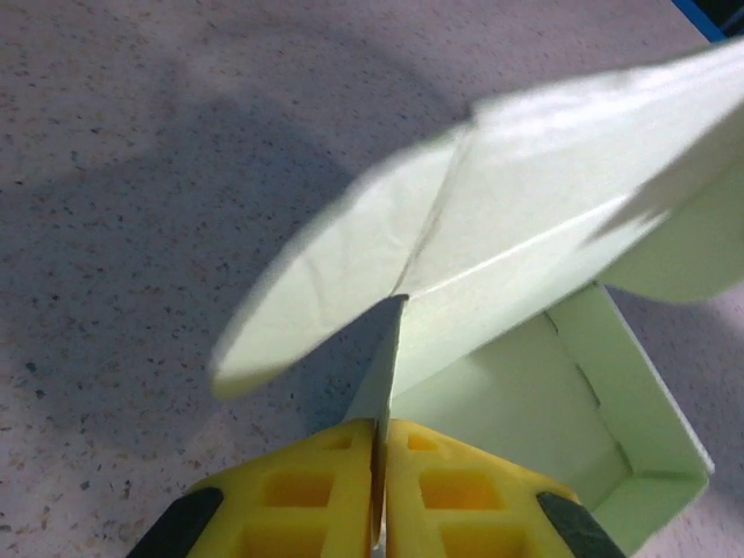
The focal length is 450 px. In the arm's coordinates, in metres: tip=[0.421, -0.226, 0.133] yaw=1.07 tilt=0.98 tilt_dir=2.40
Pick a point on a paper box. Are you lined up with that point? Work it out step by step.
Paper box: at (577, 185)
Spot straight below the gripper: (287, 474)
Error right in the image ≈ 0.024 m
Error up in the image ≈ 0.043 m
Image right, in the arm's axes = (cos(yaw), sin(yaw)) = (cos(1.07), sin(1.07)) = (0.480, 0.877)
Image up, in the arm's axes = (-sin(yaw), cos(yaw)) = (-0.877, 0.480)
Move = error right × image right + error up × image up = 0.024 × (0.480, 0.877) + 0.043 × (-0.877, 0.480) = (-0.026, 0.042) m
Target = tip + move = (0.421, -0.226) + (-0.026, 0.042) = (0.395, -0.184) m
Length of the move = √((-0.026)² + 0.042²) = 0.049 m
Lined up (within 0.02 m)? 0.049 ≥ 0.02, so no
